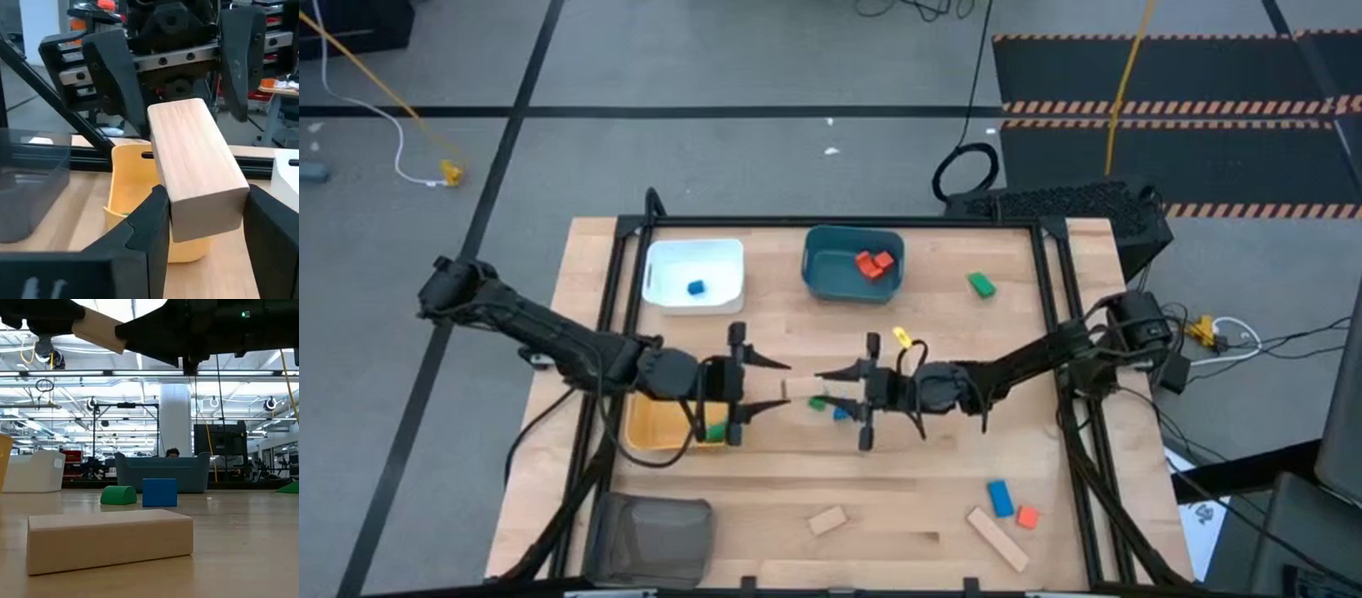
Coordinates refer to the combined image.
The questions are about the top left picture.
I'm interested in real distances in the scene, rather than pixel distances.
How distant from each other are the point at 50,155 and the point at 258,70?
405 millimetres

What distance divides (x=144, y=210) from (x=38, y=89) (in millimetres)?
436

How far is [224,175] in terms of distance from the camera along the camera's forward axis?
0.323 ft

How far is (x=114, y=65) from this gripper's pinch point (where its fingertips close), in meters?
0.099

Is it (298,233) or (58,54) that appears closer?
(298,233)

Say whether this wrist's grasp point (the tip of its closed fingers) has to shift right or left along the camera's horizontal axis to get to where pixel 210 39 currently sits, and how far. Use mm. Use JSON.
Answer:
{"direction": "right", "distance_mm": 24}

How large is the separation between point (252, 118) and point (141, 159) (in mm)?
3430

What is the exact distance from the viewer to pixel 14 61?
445mm

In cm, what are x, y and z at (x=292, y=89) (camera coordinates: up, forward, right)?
(52.9, 224.7, 125.8)

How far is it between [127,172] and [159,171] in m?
0.343

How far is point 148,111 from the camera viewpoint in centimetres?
13.6

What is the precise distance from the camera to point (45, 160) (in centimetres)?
50.0

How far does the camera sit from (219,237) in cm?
36.5

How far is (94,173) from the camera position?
20.48 inches

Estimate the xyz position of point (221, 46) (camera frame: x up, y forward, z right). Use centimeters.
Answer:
(6.4, 16.6, 4.5)

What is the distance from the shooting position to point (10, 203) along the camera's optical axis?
0.321 m

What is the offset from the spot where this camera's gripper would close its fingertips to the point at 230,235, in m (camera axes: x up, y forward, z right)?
(-0.103, 0.264, 0.094)

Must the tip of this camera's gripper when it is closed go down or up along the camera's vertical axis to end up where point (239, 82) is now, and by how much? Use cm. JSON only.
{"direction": "up", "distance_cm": 5.7}

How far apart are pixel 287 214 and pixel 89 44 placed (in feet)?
0.488

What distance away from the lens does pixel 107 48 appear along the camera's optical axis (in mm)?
169

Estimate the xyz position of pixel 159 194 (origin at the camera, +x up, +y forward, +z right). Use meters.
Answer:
(-0.016, 0.096, 0.004)

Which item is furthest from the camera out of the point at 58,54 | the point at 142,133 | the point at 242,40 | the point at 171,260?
the point at 171,260

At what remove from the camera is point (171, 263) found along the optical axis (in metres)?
0.321

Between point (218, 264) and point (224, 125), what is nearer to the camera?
point (218, 264)

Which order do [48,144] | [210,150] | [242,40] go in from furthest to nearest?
[48,144]
[242,40]
[210,150]

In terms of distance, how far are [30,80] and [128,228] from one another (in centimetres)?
45.0

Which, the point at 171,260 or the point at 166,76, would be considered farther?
the point at 171,260
